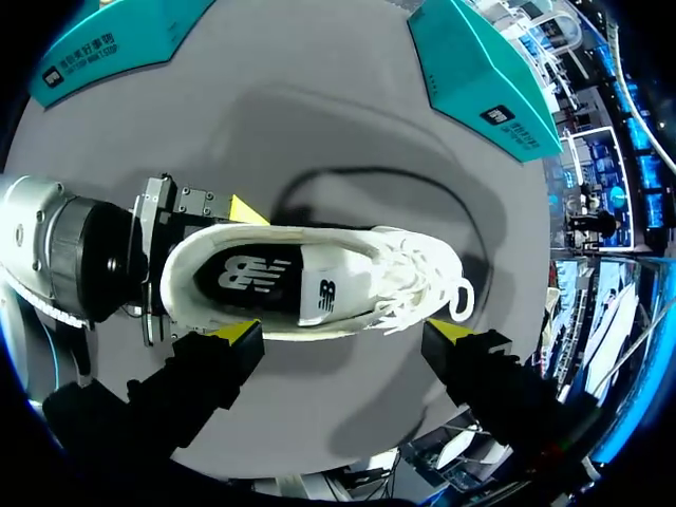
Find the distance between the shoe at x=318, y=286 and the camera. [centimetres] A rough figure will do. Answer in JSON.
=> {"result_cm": 14}
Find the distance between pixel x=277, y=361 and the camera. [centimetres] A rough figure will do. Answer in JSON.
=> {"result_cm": 21}
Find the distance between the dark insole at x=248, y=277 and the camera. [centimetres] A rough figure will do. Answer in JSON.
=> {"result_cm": 17}
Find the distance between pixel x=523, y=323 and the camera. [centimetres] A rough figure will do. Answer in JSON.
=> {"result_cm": 43}
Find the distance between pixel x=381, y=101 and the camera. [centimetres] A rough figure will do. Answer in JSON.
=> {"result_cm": 27}
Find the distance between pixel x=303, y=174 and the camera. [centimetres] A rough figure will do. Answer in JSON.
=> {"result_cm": 23}
